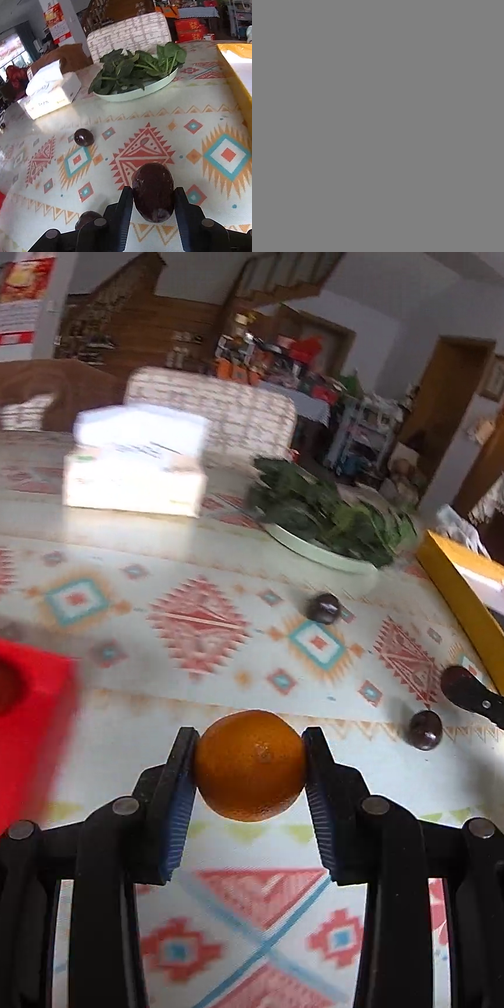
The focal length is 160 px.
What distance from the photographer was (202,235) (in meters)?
0.060

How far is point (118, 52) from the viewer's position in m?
0.353

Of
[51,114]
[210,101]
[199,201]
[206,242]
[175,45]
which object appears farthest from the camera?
[51,114]

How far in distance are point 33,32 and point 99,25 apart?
171.92 inches

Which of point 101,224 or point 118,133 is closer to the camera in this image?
point 101,224

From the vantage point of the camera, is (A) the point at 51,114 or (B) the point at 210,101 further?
(A) the point at 51,114

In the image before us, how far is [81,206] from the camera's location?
154mm

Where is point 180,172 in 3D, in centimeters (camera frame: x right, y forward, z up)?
(5.1, 14.2, -4.3)

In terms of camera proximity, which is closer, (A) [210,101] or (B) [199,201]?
(B) [199,201]

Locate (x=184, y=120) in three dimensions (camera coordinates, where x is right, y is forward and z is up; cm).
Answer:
(7.2, 19.2, 0.8)

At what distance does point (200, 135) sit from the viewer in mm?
166

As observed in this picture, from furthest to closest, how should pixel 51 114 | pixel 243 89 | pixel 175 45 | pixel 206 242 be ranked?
pixel 51 114, pixel 175 45, pixel 243 89, pixel 206 242

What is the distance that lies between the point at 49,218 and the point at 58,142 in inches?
5.43

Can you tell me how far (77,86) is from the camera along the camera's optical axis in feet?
1.344

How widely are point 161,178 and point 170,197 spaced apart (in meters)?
0.015

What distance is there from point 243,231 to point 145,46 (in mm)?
796

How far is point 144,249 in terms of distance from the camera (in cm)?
10.1

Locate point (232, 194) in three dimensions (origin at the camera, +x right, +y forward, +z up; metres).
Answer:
(0.087, 0.106, -0.055)

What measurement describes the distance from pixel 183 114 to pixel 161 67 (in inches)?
3.66

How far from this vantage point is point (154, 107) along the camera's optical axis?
234 mm

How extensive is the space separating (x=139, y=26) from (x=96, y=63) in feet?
1.017

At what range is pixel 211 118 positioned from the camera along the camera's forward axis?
0.178 m

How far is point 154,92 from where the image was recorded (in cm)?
26.7
